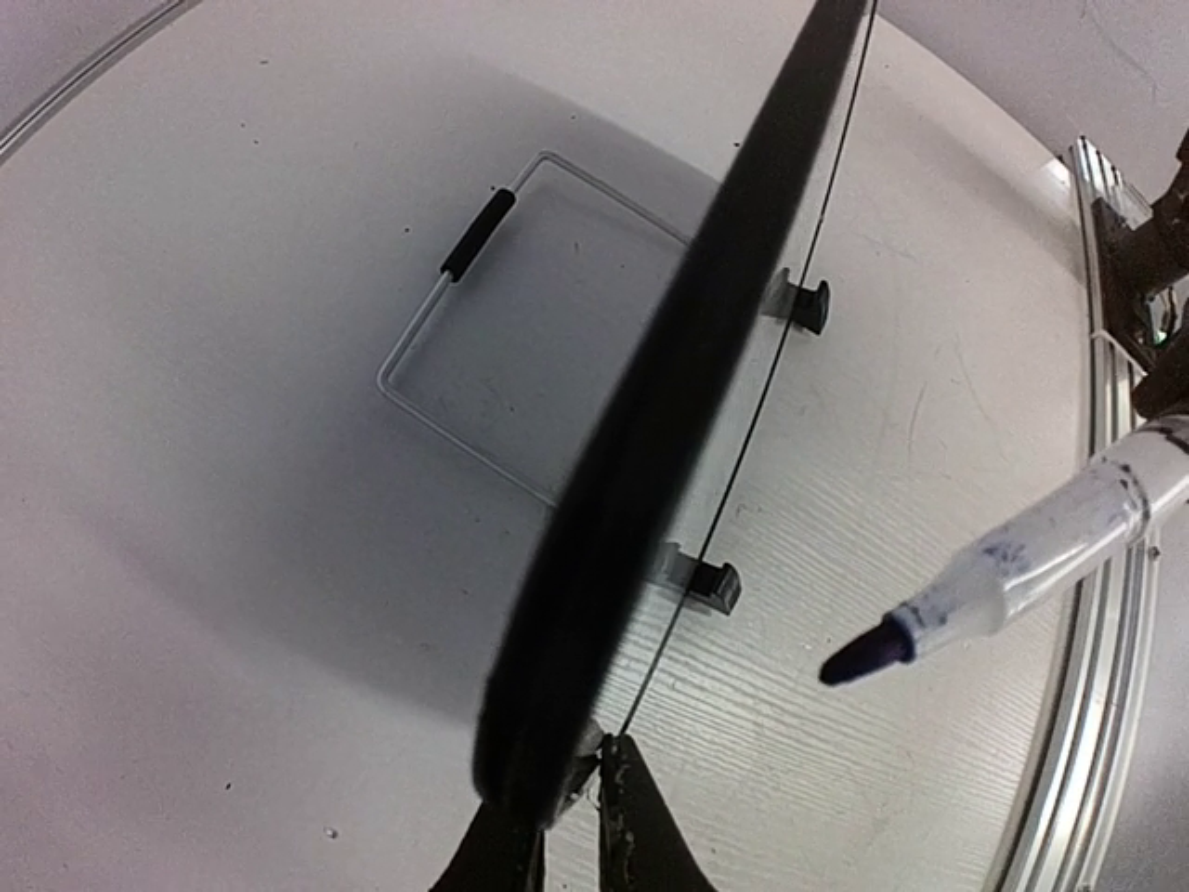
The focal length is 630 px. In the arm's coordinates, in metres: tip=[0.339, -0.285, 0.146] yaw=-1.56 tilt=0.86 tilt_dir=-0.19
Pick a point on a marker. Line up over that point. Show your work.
Marker: pixel (1041, 550)
Where the gripper would land: (495, 713)
Error right in the picture ≈ 0.024 m
Error up in the picture ≈ 0.020 m
Picture right, in the arm's axes = (cos(yaw), sin(yaw)) = (cos(-1.56), sin(-1.56)) = (0.011, -1.000)
Picture up, in the arm's axes = (-sin(yaw), cos(yaw)) = (1.000, 0.011)
Move = error right × picture right + error up × picture up = 0.024 × (0.011, -1.000) + 0.020 × (1.000, 0.011) = (0.020, -0.024) m
Goal = tip + move = (0.339, -0.285) + (0.020, -0.024) = (0.359, -0.309) m
Distance to move = √(0.020² + (-0.024)²) = 0.031 m
Lined up before the move (within 0.02 m)? 0.031 ≥ 0.02, so no
